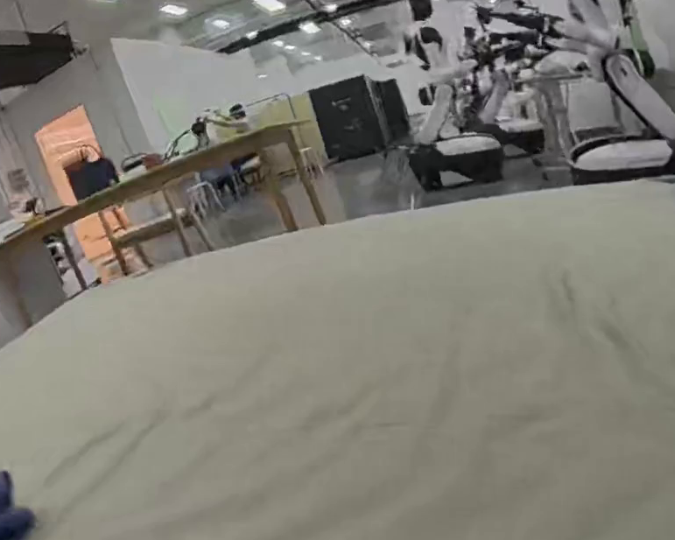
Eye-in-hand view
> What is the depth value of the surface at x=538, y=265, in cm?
about 57.7 cm
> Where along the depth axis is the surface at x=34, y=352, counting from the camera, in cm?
about 87.4 cm
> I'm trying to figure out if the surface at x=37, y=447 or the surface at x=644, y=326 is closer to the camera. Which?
the surface at x=644, y=326
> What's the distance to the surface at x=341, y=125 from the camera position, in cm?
about 820.8 cm
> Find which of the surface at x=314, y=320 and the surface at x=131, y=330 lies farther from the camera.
the surface at x=131, y=330
